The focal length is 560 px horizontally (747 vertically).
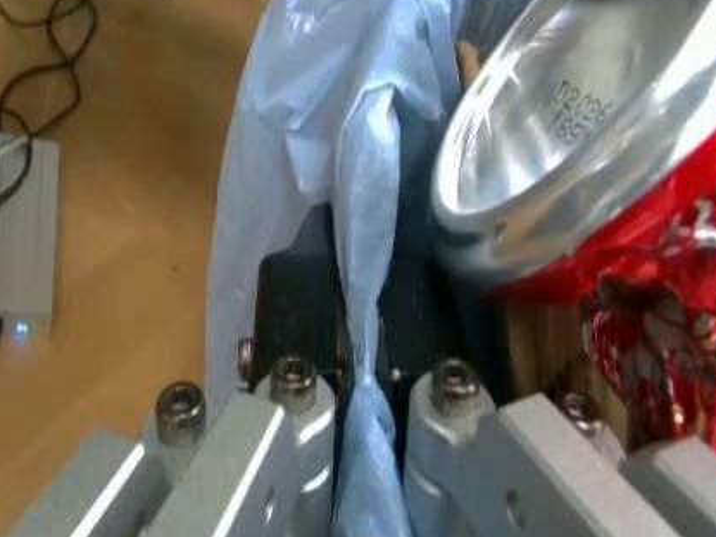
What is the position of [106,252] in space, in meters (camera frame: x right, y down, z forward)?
(-0.432, -0.019, 0.912)

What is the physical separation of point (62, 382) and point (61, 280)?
0.439ft

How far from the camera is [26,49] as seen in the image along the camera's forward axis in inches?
39.21

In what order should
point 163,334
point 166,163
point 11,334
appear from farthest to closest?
1. point 166,163
2. point 163,334
3. point 11,334

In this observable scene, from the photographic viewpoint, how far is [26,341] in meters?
0.786

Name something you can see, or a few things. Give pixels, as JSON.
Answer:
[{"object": "crushed red can", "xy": [646, 82]}]

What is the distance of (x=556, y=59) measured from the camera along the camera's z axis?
0.368 feet

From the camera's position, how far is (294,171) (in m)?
0.126

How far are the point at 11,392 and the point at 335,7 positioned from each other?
809 millimetres

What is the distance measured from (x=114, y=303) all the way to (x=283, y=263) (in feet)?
2.860

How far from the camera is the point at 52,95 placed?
98.5 cm

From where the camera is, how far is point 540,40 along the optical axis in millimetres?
117

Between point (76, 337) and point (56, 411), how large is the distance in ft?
0.312

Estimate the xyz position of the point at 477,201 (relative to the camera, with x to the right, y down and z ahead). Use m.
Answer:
(0.021, -0.009, 0.102)

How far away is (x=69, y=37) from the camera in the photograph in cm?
106.4

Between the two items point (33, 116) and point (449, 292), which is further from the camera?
point (33, 116)

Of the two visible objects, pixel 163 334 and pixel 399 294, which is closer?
pixel 399 294

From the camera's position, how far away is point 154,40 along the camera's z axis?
1.179 meters
